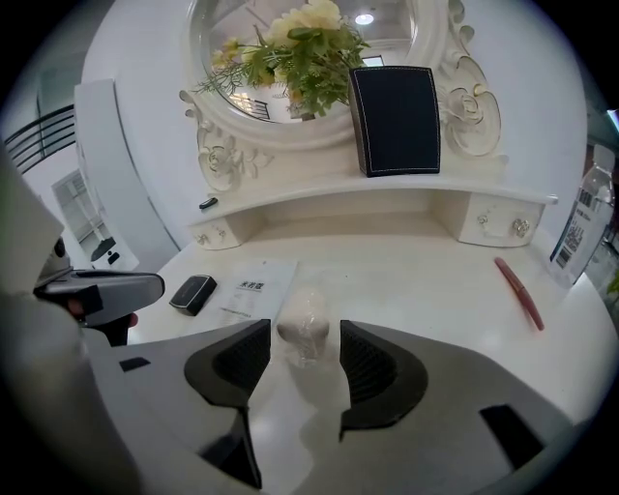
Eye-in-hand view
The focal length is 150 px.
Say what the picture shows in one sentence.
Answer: It shows a fisheye view of a gripper working over a white vanity table with an ornate mirror and several small items on it.
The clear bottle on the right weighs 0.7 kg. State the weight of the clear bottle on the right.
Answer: The clear bottle on the right weighs 0.7 kg.
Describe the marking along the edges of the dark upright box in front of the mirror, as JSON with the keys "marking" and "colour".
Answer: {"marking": "a line of stitching", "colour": "light"}
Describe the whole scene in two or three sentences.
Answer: A gripper with dark-padded jaws reaches over a white dressing table that has an ornate oval mirror and small drawers. A dark box stands on the shelf, while a printed sachet, a small black case, a reddish pen-like stick and a clear bottle are on the tabletop. Yellow flowers with green leaves show at the mirror, and a curved railing is in the background on the left.
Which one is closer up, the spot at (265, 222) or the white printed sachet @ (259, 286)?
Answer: white printed sachet @ (259, 286)
